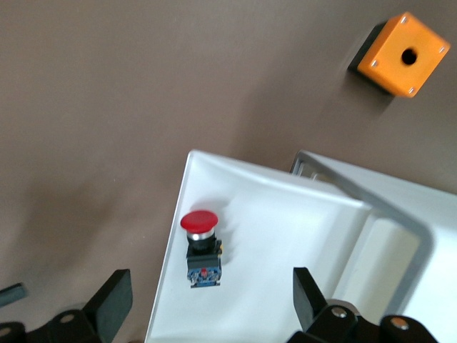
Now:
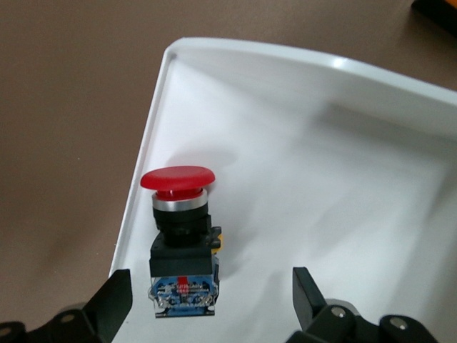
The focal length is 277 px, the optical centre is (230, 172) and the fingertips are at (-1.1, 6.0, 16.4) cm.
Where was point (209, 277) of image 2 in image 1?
[217, 268]
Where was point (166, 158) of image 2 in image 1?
[190, 205]
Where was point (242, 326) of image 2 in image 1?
[234, 289]
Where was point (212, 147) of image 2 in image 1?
[215, 199]
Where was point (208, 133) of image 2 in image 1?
[213, 192]
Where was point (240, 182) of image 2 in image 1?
[231, 215]
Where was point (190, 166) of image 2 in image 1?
[203, 211]
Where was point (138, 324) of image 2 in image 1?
[181, 290]
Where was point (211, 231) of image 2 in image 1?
[216, 244]
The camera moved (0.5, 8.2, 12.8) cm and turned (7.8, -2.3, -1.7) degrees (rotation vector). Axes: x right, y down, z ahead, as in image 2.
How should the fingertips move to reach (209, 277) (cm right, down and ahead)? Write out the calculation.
Same point in image 1: (217, 268)
Lens distortion: small
Corrected for the turn = (217, 268) rotated by (-7.8, 2.3, 1.7) degrees = (224, 312)
Parallax in y = 312 - 277 = 35 px
Pixels from centre = 312 - 172 = 140 px
Depth = (focal length × move down - pixels from centre × move ahead) / parallax = (277 × 8.2 - 140 × 12.8) / 35 = (2271.4 - 1792) / 35 = 479.4 / 35 = 13.7 cm
Right of the camera = (x - centre x) × depth / focal length = (209 - 230) × 13.7 / 277 = -1.0 cm
Down from the camera = (y - centre y) × depth / focal length = (277 - 172) × 13.7 / 277 = 5.2 cm
From the fingertips = (right, down, depth) - fingertips = (-1.0, 5.2, 13.7) - (-1.1, 6.0, 16.4) = (0.1, -0.8, -2.7) cm
Would the fingertips close on that exact spot? maybe
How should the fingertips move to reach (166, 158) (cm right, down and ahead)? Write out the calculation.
Same point in image 1: (190, 205)
Lens distortion: small
Corrected for the turn = (190, 205) rotated by (-7.8, 2.3, 1.7) degrees = (199, 243)
Parallax in y = 243 - 158 = 85 px
Pixels from centre = 243 - 172 = 71 px
Depth = (focal length × move down - pixels from centre × move ahead) / parallax = (277 × 8.2 - 71 × 12.8) / 85 = (2271.4 - 908.8) / 85 = 1362.6 / 85 = 16.0 cm
Right of the camera = (x - centre x) × depth / focal length = (166 - 230) × 16.0 / 277 = -3.7 cm
Down from the camera = (y - centre y) × depth / focal length = (158 - 172) × 16.0 / 277 = -0.8 cm
From the fingertips = (right, down, depth) - fingertips = (-3.7, -0.8, 16.0) - (-1.1, 6.0, 16.4) = (-2.6, -6.8, -0.4) cm
Would the fingertips close on that exact spot? no
